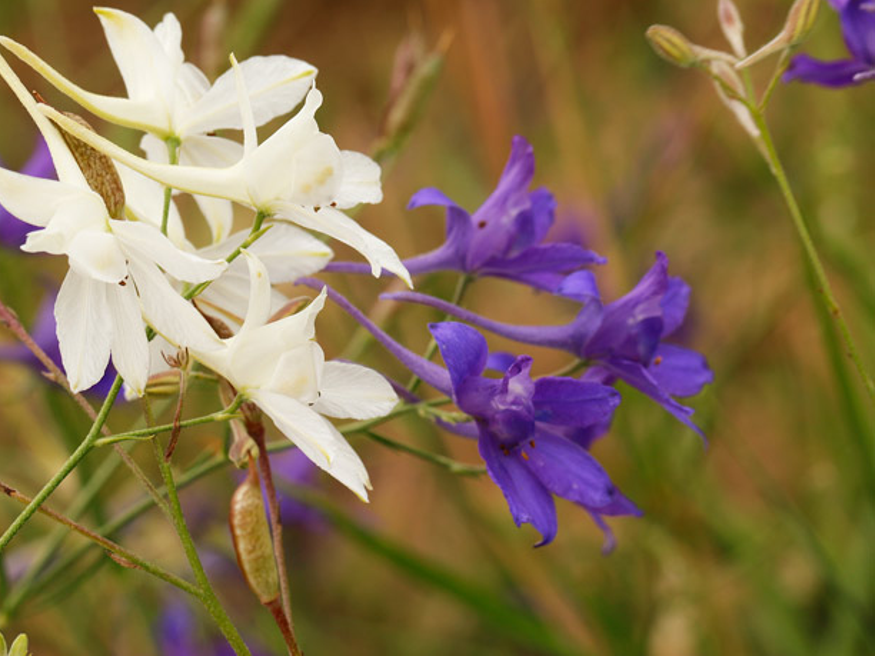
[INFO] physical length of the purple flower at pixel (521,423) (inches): 1.4
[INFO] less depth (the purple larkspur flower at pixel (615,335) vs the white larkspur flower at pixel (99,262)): white larkspur flower
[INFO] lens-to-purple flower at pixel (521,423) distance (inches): 5.7
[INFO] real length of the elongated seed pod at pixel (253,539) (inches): 0.5
